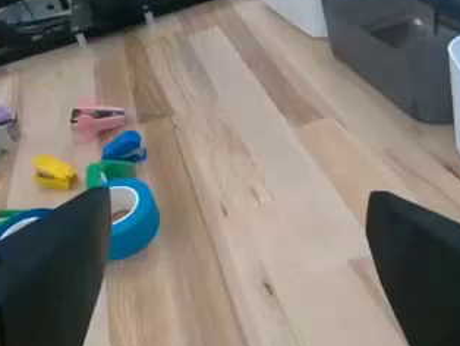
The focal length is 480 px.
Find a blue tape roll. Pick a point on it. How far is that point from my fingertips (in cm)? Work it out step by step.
Where the fingertips would meet: at (242, 208), depth ≈ 10.9 cm
Blue tape roll: at (134, 226), depth ≈ 33.5 cm
Forward = object depth - fingertip depth = 33.5 - 10.9 = 22.6 cm
Right of the fingertips ≈ -5.4 cm
Down from the fingertips ≈ 5.1 cm
Total distance = √(forward² + right² + down²) = √(22.6² + (-5.4)² + 5.1²) = 23.8 cm
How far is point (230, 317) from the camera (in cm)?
28.3
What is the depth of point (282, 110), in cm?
44.8
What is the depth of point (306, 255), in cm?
30.7
